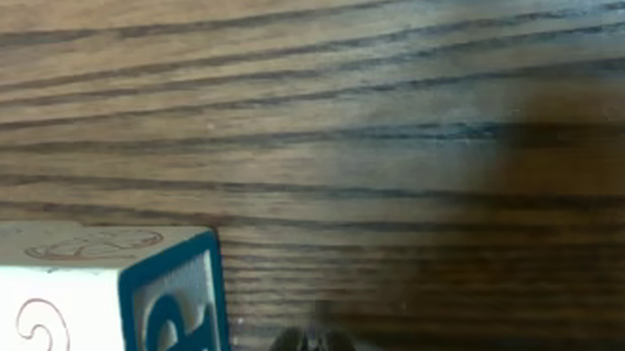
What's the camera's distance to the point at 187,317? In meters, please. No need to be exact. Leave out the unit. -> 0.10
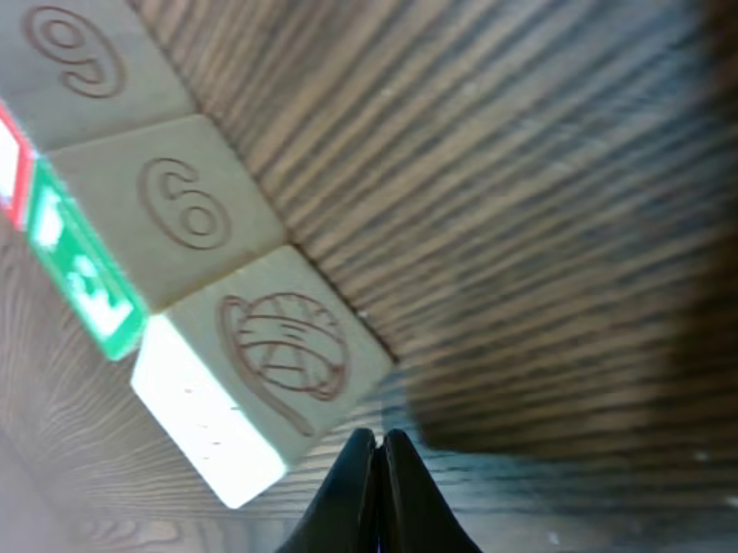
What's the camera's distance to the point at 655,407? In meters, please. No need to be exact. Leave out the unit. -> 0.06
